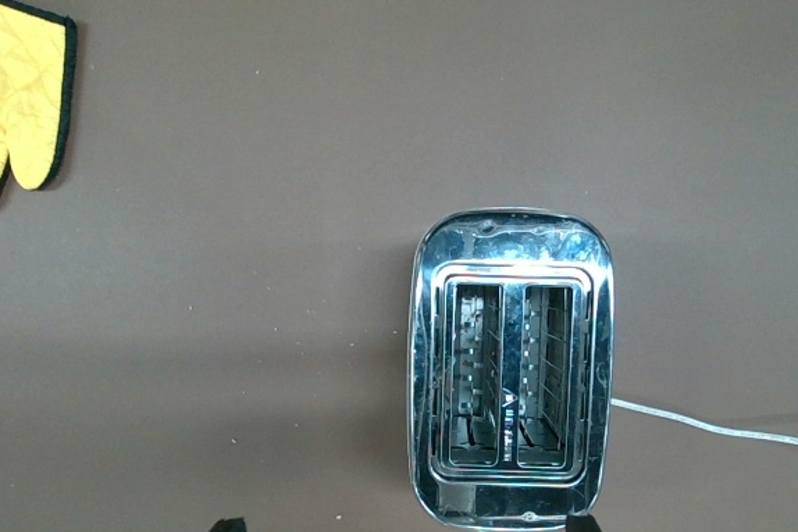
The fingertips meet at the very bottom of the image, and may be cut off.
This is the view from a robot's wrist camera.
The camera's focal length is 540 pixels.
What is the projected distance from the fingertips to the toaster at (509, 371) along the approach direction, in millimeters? About 243 millimeters.
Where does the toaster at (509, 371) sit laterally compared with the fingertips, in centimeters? About 6.3 centimeters right.
